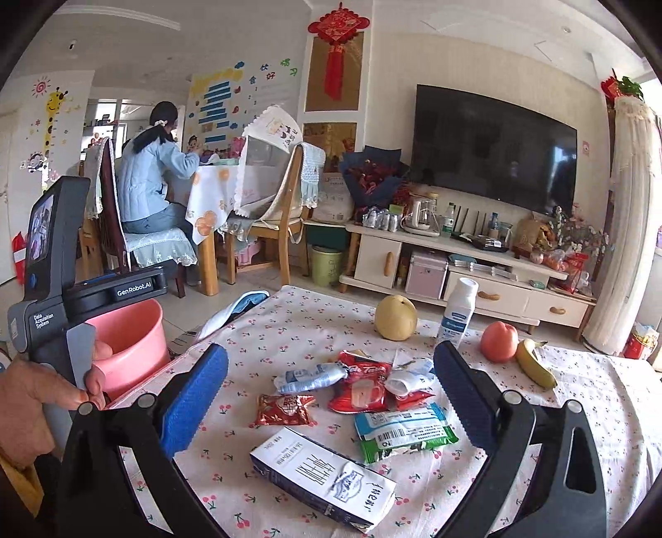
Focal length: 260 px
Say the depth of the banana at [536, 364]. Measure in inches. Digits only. 12.8
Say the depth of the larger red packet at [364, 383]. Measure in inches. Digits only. 12.0
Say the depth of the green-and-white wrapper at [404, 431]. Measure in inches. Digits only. 9.5
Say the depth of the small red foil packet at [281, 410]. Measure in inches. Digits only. 10.1
